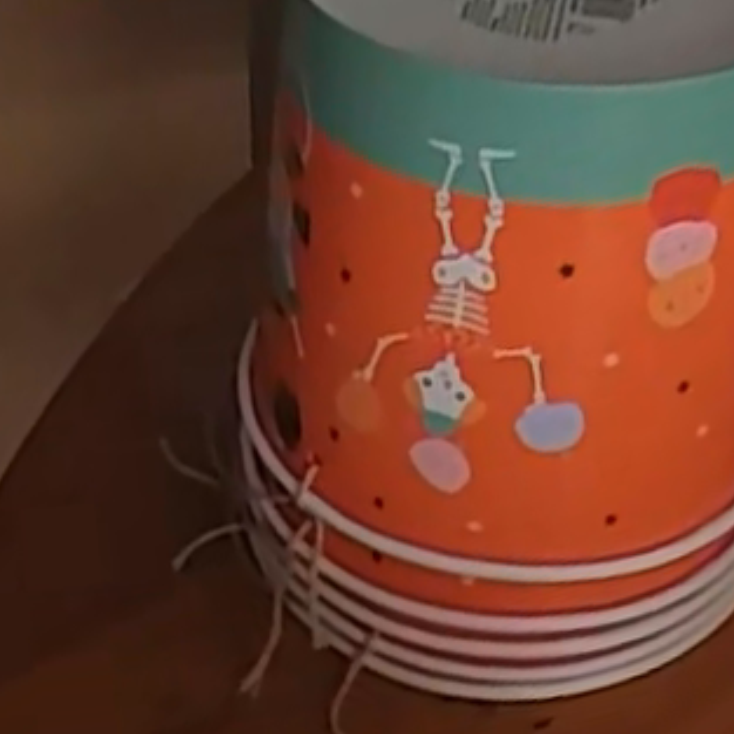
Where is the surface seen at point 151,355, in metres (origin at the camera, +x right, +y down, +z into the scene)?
(-0.080, -0.004, 0.546)

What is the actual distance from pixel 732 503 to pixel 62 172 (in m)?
0.441

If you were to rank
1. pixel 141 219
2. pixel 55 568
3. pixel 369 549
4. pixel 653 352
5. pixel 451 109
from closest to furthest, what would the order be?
1. pixel 451 109
2. pixel 653 352
3. pixel 369 549
4. pixel 55 568
5. pixel 141 219

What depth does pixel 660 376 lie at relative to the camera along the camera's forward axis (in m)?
0.353

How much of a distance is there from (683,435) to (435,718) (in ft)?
0.358

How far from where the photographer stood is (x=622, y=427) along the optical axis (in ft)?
1.178

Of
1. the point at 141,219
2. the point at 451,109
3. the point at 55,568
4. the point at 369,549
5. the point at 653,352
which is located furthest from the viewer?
the point at 141,219

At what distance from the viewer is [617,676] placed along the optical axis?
414 millimetres

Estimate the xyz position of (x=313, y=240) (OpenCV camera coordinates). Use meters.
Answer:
(-0.013, -0.031, 0.360)

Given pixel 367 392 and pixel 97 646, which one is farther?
pixel 97 646

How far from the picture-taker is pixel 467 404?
35.5 cm

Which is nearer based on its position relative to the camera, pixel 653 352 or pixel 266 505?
pixel 653 352

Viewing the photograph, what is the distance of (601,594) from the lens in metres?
0.390

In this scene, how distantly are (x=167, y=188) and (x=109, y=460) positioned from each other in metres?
0.293

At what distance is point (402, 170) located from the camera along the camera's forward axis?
332mm

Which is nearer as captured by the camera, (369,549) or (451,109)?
(451,109)

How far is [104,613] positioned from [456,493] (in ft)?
0.416

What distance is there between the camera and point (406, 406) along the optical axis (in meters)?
0.363

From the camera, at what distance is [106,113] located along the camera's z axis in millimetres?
717

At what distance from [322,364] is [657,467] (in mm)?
88

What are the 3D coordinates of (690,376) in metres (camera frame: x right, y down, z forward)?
(0.078, 0.002, 0.356)

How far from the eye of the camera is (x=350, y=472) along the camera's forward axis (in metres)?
0.384

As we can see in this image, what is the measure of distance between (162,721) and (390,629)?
2.64 inches
